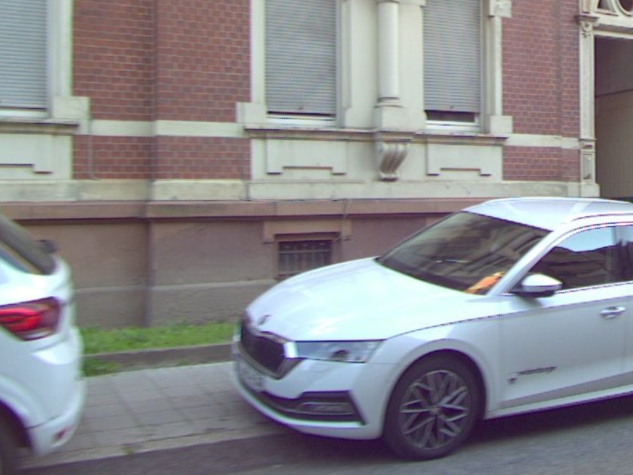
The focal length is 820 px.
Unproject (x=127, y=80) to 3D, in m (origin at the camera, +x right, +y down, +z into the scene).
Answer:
(-2.04, -1.66, 9.39)

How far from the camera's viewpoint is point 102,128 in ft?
30.5

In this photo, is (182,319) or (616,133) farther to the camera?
(616,133)

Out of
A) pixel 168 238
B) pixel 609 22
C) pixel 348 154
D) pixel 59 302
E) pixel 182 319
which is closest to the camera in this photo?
pixel 59 302

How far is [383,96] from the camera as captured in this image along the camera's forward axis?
10.0 m

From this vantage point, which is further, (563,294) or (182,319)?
(182,319)

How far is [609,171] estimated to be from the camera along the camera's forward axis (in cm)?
1398

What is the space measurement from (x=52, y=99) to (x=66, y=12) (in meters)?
0.90

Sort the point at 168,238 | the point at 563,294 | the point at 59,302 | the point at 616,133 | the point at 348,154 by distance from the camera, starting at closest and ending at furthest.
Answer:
the point at 59,302 → the point at 563,294 → the point at 168,238 → the point at 348,154 → the point at 616,133

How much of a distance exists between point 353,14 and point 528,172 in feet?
10.6

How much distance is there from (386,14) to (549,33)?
2685mm

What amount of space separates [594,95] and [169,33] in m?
8.25

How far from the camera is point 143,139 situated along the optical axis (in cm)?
948

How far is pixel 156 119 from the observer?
9293 millimetres

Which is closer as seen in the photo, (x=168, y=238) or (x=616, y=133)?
(x=168, y=238)

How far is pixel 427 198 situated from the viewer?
34.3 ft

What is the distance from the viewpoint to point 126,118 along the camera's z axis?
370 inches

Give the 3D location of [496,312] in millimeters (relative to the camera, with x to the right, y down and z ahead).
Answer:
(1158, 464, 5205)

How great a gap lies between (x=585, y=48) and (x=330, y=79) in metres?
4.21

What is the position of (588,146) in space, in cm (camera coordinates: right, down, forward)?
(406, -131, 1189)

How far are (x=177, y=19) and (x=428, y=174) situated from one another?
11.7ft

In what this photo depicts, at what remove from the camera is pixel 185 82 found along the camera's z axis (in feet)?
30.8

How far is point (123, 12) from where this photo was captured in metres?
9.33
